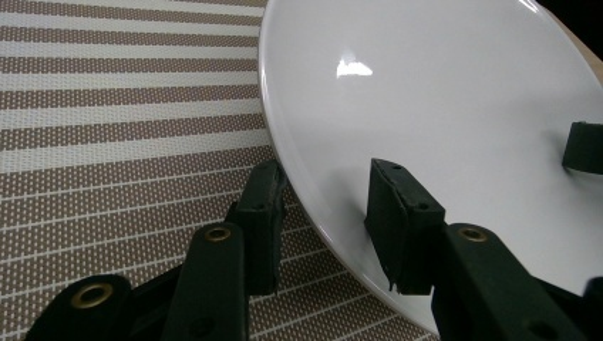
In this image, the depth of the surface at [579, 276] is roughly twelve centimetres.
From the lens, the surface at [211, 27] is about twenty-one centimetres away.
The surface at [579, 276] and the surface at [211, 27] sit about twenty-three centimetres from each other.
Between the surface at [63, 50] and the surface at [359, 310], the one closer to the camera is the surface at [359, 310].
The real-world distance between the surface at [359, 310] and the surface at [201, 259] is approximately ten centimetres.
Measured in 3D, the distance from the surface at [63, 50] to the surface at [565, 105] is twenty-eight centimetres.
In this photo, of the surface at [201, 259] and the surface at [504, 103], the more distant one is the surface at [504, 103].
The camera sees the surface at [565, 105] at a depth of seventeen centimetres.
